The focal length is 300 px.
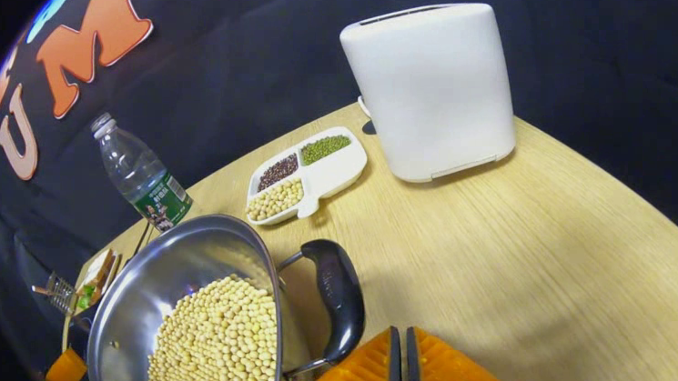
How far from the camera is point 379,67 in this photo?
0.17 m

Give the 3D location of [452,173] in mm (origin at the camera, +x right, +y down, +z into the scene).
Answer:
(95, -17, 231)

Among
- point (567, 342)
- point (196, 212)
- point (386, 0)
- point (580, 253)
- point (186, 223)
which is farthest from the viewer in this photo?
point (386, 0)

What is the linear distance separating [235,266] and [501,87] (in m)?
0.26

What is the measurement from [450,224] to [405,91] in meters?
0.11

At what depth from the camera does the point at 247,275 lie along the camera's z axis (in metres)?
0.23

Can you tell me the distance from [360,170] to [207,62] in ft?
1.36

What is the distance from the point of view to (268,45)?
0.46 metres

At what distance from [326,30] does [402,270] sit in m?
0.49

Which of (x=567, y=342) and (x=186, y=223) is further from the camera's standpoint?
(x=186, y=223)

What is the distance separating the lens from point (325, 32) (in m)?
0.46

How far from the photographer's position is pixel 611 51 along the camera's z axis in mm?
290

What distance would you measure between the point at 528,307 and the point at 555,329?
0.02m

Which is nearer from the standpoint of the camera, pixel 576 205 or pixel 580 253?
pixel 580 253

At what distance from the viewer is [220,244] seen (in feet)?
0.75

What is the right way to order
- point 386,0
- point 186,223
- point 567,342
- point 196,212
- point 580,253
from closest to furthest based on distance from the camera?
point 567,342, point 580,253, point 186,223, point 196,212, point 386,0

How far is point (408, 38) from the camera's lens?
15.4 cm

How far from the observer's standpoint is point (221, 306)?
0.714 feet

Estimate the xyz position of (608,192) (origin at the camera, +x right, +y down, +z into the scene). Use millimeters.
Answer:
(188, -2, 140)

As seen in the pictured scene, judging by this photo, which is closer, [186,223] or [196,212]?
[186,223]

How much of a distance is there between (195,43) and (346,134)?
0.38 metres

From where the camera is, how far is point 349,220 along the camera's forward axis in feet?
0.79

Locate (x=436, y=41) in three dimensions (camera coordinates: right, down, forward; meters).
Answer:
(0.055, -0.107, 0.151)
